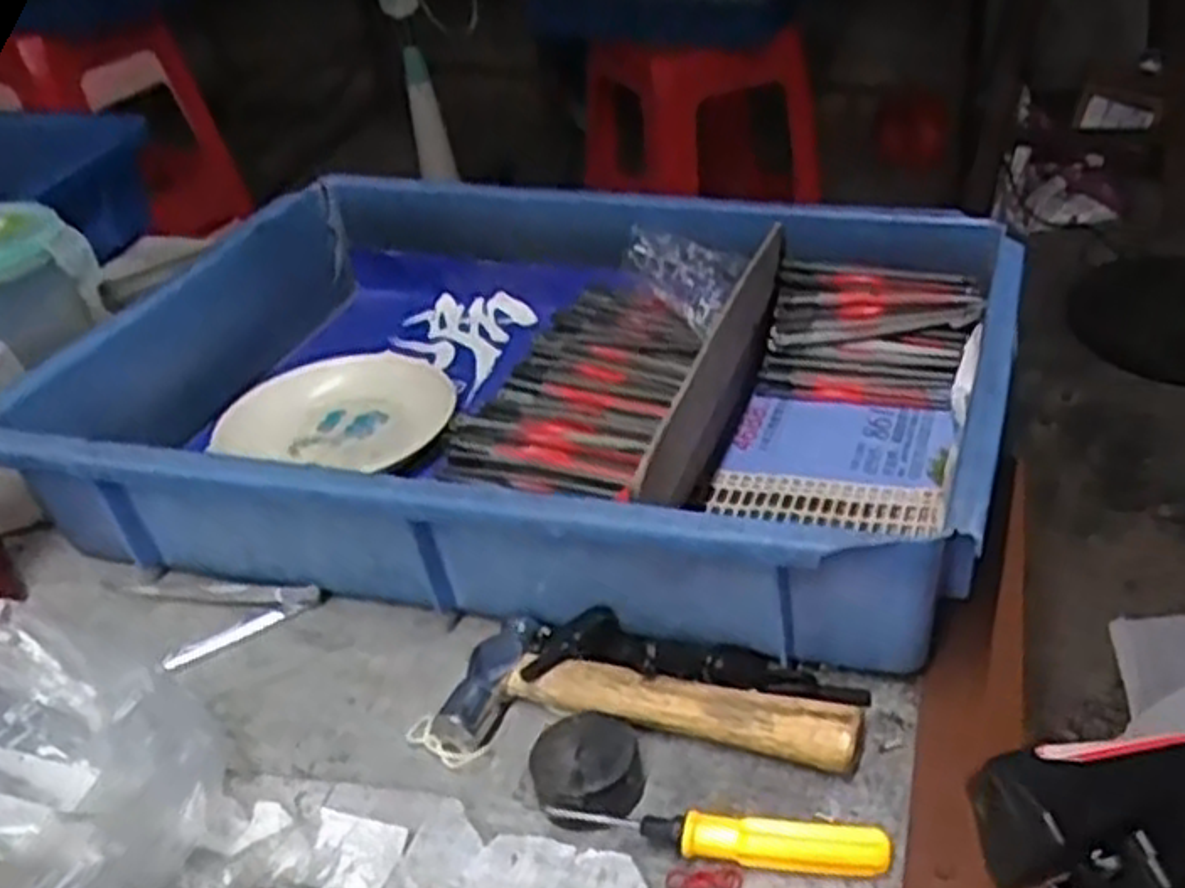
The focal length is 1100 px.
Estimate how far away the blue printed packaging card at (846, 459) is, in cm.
54.8
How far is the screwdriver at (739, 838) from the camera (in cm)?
37.3
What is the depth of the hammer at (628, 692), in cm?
42.0
